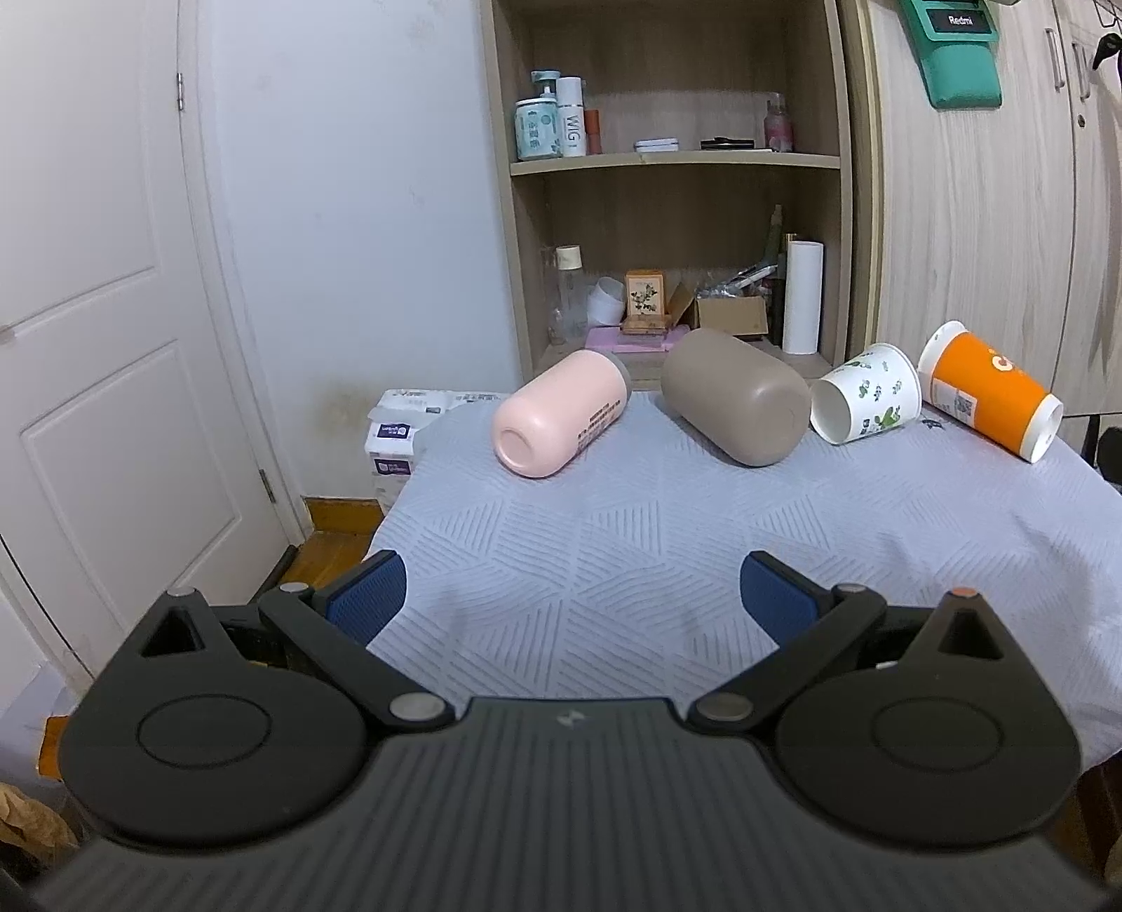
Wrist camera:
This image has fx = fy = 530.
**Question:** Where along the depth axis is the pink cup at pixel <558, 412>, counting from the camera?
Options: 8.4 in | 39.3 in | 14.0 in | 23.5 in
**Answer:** 14.0 in

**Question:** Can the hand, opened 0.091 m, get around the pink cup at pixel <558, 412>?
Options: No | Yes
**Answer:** Yes

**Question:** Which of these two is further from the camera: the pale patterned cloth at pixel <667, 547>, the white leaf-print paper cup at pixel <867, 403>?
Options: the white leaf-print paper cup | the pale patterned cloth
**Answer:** the white leaf-print paper cup

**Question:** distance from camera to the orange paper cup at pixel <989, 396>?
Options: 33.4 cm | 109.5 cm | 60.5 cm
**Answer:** 33.4 cm

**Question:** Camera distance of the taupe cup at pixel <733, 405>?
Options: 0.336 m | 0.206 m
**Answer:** 0.336 m

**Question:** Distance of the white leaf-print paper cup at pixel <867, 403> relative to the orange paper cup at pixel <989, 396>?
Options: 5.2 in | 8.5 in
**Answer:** 5.2 in

